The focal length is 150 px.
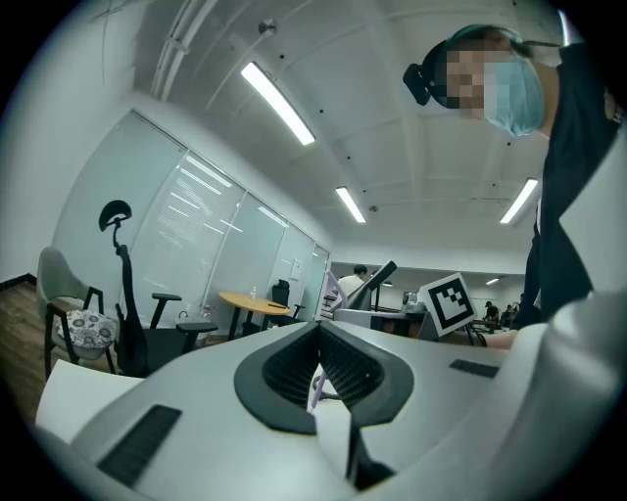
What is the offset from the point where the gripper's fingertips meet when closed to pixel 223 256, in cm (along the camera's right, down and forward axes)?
(-134.7, 6.9, 187.3)

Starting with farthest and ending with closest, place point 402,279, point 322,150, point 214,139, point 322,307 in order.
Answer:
point 402,279, point 322,307, point 322,150, point 214,139

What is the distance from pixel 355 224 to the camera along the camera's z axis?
14.982 feet

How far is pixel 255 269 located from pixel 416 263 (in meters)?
3.659

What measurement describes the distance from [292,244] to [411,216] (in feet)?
11.244

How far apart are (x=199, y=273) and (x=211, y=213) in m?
0.846

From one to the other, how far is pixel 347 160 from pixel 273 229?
2.061 m

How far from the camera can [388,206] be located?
3687 millimetres

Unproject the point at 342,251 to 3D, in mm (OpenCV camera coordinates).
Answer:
(850, 101, 4386)

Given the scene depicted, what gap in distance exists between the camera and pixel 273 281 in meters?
2.752

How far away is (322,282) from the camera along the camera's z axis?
4171 mm

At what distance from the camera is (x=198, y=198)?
5.361 ft

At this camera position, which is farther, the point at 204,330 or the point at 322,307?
the point at 322,307

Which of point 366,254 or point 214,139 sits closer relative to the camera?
point 214,139

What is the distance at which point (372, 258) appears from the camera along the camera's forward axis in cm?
384.0

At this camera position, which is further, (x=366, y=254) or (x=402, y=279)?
(x=402, y=279)

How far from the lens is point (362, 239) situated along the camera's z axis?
13.877 feet

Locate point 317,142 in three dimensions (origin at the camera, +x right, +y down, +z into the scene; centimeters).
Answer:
(6.5, -187.0, 225.5)

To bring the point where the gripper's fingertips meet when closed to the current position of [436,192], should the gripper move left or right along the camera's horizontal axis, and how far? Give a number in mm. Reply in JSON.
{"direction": "right", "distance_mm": 2791}

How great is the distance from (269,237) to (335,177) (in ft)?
6.251

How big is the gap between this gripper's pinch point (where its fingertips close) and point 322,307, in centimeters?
479.0

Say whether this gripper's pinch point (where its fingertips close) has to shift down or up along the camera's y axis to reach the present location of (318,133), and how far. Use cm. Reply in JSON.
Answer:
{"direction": "up", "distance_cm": 197.2}

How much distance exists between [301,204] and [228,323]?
2.807 meters

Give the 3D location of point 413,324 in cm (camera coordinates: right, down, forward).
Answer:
(10.9, 8.3, 13.2)

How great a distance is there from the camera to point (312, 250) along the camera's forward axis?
12.228 feet

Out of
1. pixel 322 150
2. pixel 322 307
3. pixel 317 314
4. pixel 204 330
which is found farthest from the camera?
pixel 322 307

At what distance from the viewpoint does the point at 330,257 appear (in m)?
4.489
